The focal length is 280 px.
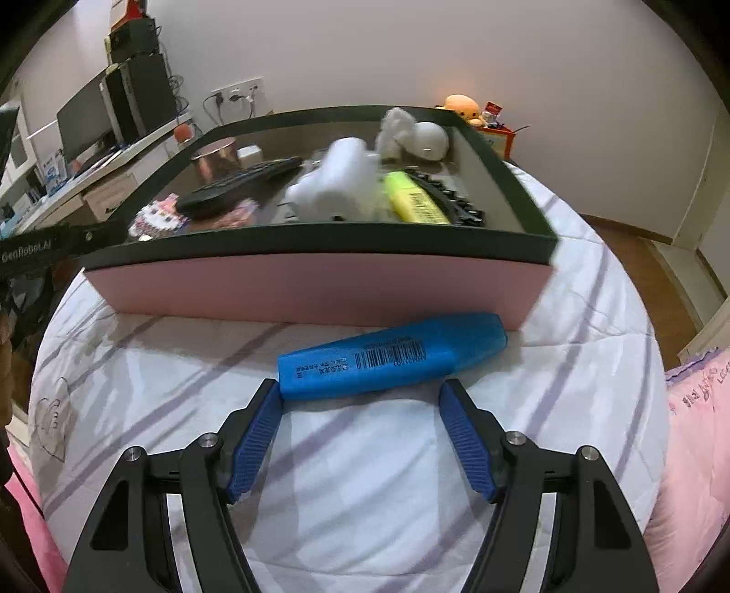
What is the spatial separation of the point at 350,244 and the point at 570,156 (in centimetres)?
175.8

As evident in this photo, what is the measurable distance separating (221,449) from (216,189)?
15.6cm

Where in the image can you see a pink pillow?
(698, 434)

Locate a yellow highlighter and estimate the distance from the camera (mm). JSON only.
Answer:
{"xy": [415, 199], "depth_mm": 177}

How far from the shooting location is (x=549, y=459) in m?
0.062

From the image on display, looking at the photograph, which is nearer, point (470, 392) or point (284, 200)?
point (470, 392)

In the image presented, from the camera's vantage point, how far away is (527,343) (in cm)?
12.5

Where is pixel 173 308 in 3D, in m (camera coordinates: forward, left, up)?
(0.143, 0.112, 0.002)

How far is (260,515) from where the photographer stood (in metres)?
0.085

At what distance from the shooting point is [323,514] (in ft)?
0.282

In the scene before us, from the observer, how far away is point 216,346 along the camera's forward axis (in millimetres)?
136

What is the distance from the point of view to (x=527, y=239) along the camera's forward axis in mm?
91

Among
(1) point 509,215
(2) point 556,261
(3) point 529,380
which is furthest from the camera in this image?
(2) point 556,261

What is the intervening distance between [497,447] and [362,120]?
30.1 cm

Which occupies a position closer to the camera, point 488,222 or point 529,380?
point 529,380

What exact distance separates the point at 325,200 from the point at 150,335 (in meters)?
0.135

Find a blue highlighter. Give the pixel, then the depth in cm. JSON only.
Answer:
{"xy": [393, 356], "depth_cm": 11.0}

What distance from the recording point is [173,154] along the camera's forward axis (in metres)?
0.830

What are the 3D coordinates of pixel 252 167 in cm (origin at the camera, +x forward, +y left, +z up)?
(20.5, 9.1, 12.4)

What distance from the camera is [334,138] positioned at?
0.857ft
